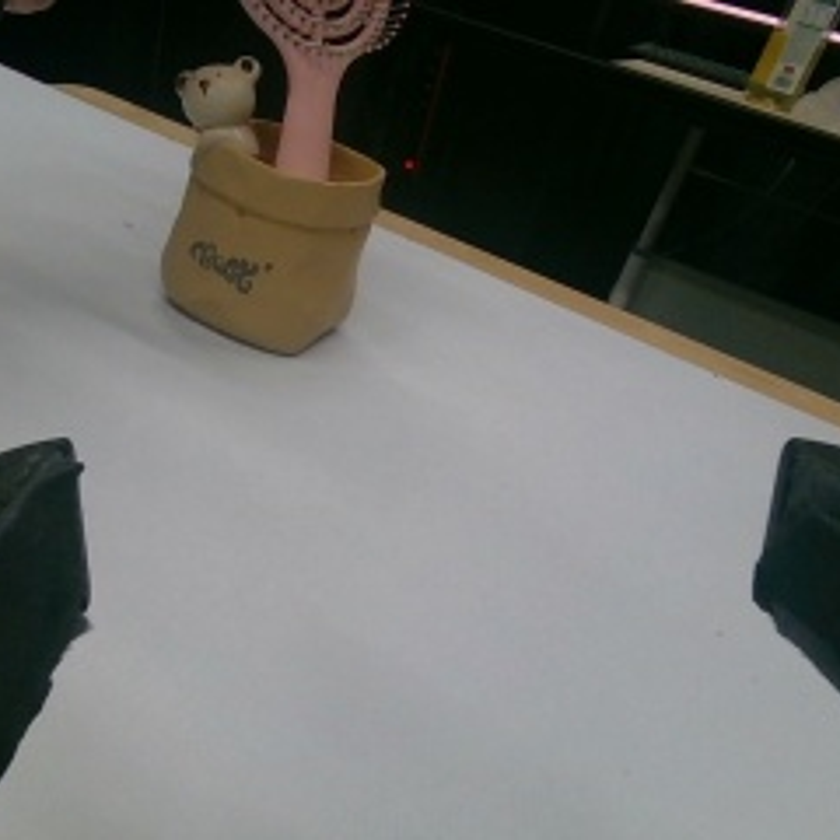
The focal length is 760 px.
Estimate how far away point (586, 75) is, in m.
1.095
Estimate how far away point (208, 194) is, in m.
0.301
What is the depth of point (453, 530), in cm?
25.5
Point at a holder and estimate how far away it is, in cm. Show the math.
Pixel: (271, 232)
Edge pixels: (184, 210), (355, 263)
Span in the image = √((355 − 184)² + (263 − 210)²) = 179 px
True span ≈ 7.3 cm
Depth = focal length × true span / span in the image = 760 × 7.3 / 179 = 31.0 cm
